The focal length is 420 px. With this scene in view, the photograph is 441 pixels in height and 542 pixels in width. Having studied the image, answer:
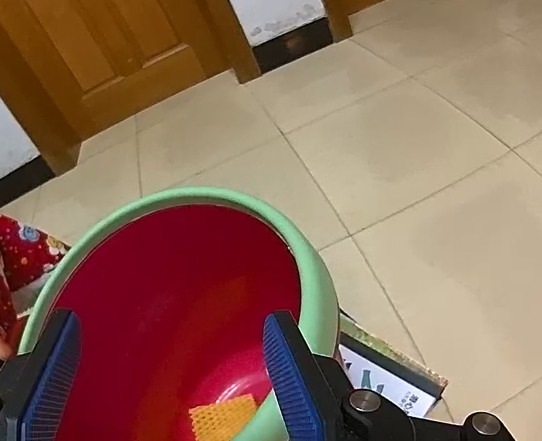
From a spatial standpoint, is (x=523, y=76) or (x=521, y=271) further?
(x=523, y=76)

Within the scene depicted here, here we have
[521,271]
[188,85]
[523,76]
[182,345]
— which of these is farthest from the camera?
[188,85]

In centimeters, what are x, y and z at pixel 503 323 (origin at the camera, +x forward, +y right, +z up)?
(69.1, 44.3, -18.7)

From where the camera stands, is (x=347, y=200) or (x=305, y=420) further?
(x=347, y=200)

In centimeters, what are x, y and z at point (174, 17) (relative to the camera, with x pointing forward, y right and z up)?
(161.5, -37.6, 85.7)

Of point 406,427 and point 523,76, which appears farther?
point 523,76

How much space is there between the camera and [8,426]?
6.3 cm

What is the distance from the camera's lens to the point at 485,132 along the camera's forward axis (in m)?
1.05

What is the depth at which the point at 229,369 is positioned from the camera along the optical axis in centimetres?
44.5

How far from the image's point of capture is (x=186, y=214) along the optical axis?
0.33 m

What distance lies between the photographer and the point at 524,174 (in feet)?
2.97

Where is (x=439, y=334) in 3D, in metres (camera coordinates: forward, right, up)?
(0.727, 0.320, -0.205)

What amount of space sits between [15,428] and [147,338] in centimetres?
33.5

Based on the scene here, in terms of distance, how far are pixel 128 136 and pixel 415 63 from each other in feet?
3.86

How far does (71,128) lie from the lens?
5.786ft

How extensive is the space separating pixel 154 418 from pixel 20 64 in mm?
1671

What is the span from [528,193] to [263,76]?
44.89 inches

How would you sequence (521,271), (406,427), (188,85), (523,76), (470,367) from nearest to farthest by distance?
(406,427) → (470,367) → (521,271) → (523,76) → (188,85)

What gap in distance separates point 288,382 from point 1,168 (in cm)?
189.6

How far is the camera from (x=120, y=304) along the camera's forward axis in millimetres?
355

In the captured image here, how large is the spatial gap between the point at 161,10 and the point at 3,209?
1129 millimetres

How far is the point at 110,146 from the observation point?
1684 millimetres

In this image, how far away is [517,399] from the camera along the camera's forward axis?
23.11 inches
